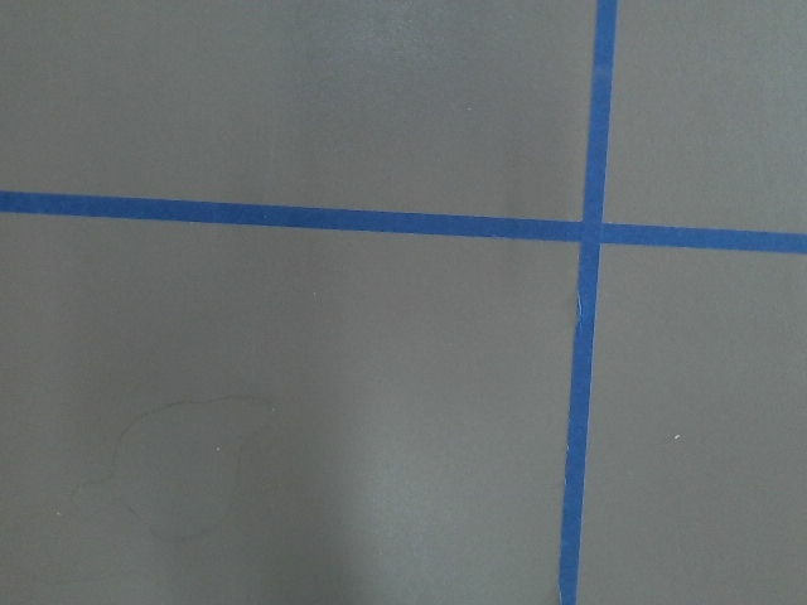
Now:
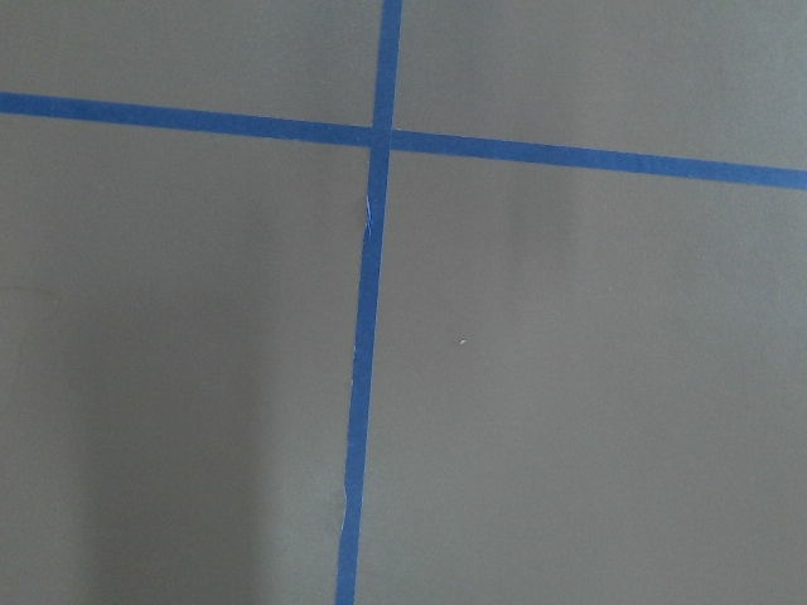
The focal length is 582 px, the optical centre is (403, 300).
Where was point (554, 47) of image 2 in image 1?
[768, 130]
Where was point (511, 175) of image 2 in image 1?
[725, 264]
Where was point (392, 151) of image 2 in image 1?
[603, 245]
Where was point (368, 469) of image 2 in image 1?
[582, 568]
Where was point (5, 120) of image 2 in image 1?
[220, 230]
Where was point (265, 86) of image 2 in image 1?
[474, 185]
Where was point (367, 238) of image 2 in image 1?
[579, 335]
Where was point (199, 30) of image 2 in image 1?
[408, 132]
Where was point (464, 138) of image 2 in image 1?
[677, 228]
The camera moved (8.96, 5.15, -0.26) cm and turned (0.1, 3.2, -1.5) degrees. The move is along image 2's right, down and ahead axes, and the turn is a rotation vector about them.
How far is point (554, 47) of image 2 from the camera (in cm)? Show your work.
Match in image 1: (768, 130)
Lens distortion: small
With the camera's turn undone = (768, 130) rotated by (-0.1, -3.2, 1.5) degrees = (728, 145)
Disparity in x = 728 − 554 = 174 px
Pixels from centre = 728 − 403 = 325 px
Depth = (focal length × move right − pixels from centre × move ahead) / disparity = (582 × 8.96 − 325 × (-0.26)) / 174 = (5214.72 − (-84.5)) / 174 = 5299.22 / 174 = 30.5 cm
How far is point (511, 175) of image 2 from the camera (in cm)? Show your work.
Match in image 1: (725, 264)
Lens distortion: small
With the camera's turn undone = (725, 264) rotated by (-0.1, -3.2, 1.5) degrees = (685, 274)
Disparity in x = 685 − 511 = 174 px
Pixels from centre = 685 − 403 = 282 px
Depth = (focal length × move right − pixels from centre × move ahead) / disparity = (582 × 8.96 − 282 × (-0.26)) / 174 = (5214.72 − (-73.32)) / 174 = 5288.04 / 174 = 30.4 cm
